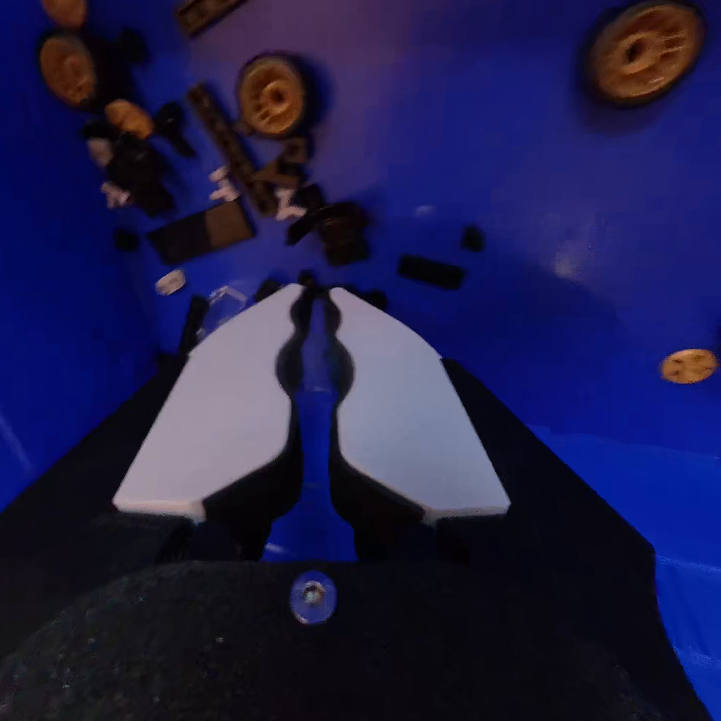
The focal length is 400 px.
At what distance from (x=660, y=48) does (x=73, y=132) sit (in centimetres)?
18.2

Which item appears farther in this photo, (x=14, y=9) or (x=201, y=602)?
(x=14, y=9)

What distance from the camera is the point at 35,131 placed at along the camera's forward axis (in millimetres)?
119

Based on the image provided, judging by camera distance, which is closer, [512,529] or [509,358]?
[512,529]

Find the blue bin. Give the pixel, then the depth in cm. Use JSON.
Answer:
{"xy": [515, 164], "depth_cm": 12.6}

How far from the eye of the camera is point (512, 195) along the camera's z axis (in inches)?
5.21

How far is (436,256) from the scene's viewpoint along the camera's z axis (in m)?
0.149

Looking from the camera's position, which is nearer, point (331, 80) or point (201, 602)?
point (201, 602)

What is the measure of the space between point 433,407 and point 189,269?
13.4 cm

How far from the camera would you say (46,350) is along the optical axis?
0.468 feet

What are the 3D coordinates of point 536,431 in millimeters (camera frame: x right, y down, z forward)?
(76, 29, 190)

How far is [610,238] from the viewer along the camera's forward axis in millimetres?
137

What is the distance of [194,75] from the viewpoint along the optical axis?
0.121m

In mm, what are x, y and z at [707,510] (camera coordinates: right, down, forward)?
(127, 54, 169)

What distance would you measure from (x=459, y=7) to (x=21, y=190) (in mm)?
148

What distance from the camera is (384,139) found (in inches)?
4.97

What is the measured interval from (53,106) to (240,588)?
0.165 m

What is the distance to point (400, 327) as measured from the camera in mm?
107
